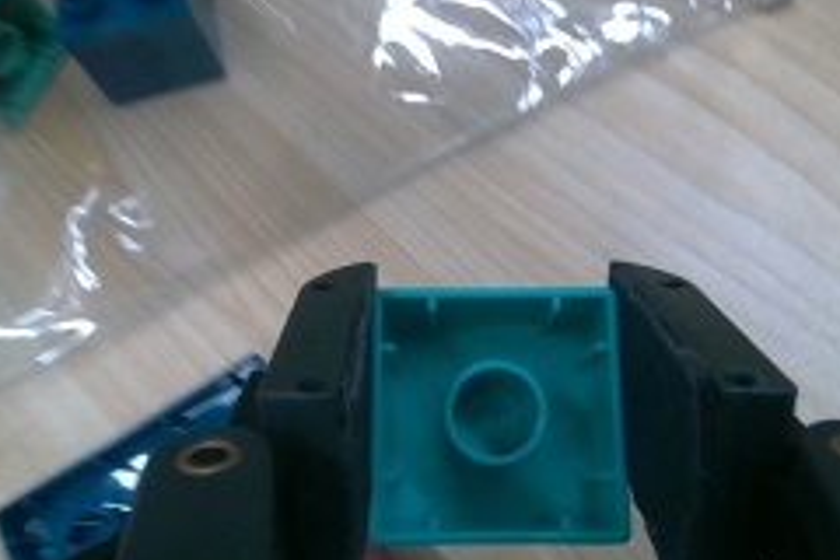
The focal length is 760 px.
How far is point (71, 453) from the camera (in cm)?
17.2
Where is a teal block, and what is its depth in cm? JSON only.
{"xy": [498, 453], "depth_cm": 9.0}
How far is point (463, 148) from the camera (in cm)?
18.9
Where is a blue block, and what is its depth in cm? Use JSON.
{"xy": [138, 33], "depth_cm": 17.8}
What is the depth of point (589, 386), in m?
0.093
